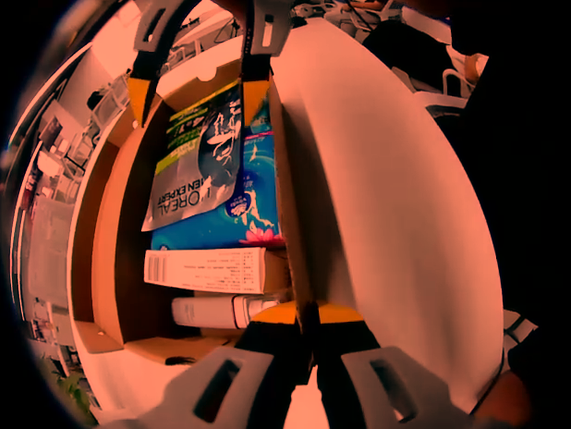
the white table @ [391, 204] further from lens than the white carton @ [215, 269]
Yep.
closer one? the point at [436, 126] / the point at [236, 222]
The point at [236, 222].
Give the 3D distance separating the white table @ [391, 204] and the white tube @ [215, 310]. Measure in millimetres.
Approx. 187 millimetres.
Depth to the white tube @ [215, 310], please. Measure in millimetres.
Approx. 145 millimetres.
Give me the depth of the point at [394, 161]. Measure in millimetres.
Approx. 181 millimetres.
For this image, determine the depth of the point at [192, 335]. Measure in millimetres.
Approx. 152 millimetres.
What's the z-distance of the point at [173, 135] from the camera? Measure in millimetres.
Approx. 191 millimetres.
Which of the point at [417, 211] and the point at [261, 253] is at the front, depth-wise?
The point at [261, 253].
